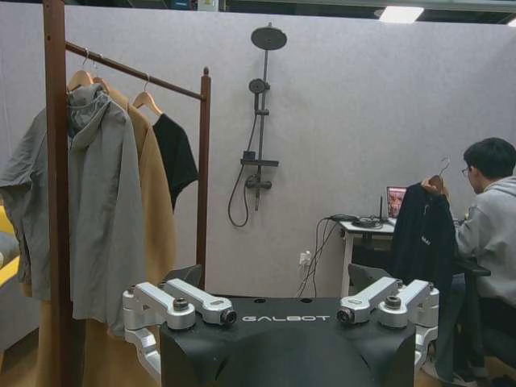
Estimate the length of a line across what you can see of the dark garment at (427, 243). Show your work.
Actual span ≈ 29.1 cm
Endpoints: (392, 240), (455, 247)
Span in pixels = √((455 − 392)² + (247 − 240)²) = 63 px
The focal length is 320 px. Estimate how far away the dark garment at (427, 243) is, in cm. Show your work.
Depth = focal length × actual span / span in pixels = 320 × 29.1 / 63 = 147.8 cm
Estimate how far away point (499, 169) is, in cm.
146.1
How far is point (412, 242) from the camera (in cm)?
156.4
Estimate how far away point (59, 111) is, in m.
0.911
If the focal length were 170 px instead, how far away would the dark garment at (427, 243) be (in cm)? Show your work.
Depth = focal length × actual span / span in pixels = 170 × 29.1 / 63 = 78.5 cm
